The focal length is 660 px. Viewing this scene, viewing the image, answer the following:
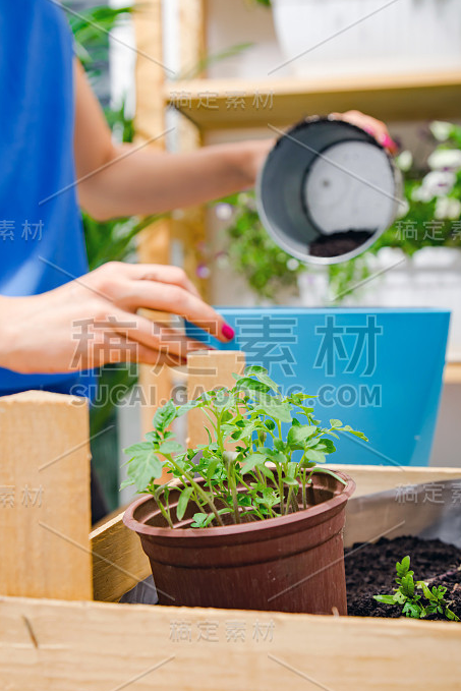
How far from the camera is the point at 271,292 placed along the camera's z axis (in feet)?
5.48

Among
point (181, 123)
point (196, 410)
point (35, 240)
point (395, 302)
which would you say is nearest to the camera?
point (196, 410)

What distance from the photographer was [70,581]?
1.08 feet

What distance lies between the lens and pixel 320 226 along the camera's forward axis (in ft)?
2.83

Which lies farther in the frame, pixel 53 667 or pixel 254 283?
pixel 254 283

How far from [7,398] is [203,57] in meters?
1.61

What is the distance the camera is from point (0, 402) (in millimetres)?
318

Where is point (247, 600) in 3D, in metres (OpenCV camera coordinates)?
(0.01, 0.14, 0.35)

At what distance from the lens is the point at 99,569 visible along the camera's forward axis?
421mm

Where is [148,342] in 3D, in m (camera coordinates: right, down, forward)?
(-0.07, 0.00, 0.58)

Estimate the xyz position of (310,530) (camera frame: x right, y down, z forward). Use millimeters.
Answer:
(43, 100, 354)

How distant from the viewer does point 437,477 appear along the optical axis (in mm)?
538

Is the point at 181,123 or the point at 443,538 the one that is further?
the point at 181,123

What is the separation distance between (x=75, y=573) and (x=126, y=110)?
1671 millimetres

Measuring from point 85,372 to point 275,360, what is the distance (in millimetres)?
413

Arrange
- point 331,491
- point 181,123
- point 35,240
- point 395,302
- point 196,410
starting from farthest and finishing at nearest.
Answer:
point 181,123 → point 395,302 → point 35,240 → point 196,410 → point 331,491

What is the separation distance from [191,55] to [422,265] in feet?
2.66

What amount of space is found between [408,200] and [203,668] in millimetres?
1303

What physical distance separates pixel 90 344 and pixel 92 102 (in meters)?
0.61

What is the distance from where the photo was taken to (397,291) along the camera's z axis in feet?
4.67

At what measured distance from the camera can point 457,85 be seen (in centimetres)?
141

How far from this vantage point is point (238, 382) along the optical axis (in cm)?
39
